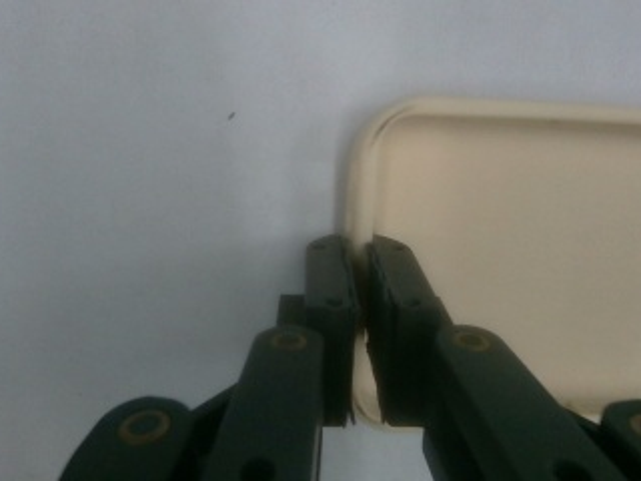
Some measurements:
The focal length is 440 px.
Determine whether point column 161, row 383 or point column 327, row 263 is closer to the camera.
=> point column 327, row 263
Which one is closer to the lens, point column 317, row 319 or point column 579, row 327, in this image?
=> point column 317, row 319
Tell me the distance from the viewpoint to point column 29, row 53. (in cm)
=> 9.4 cm
